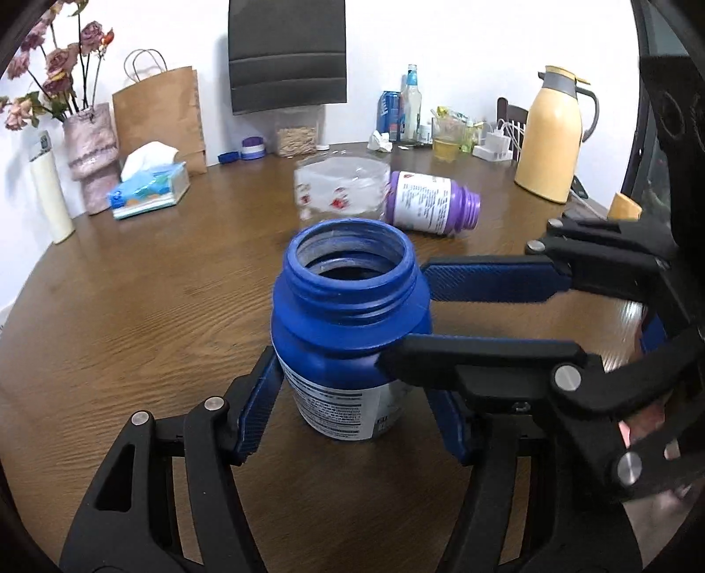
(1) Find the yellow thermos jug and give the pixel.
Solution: column 553, row 137
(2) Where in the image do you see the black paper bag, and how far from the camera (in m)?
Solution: column 287, row 53, 0.396m
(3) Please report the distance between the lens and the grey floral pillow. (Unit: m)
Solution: no grey floral pillow visible
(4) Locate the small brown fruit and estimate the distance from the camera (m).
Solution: not in frame
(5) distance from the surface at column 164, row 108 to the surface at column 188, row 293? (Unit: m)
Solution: 0.491
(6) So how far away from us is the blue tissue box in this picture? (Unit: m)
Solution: 0.334
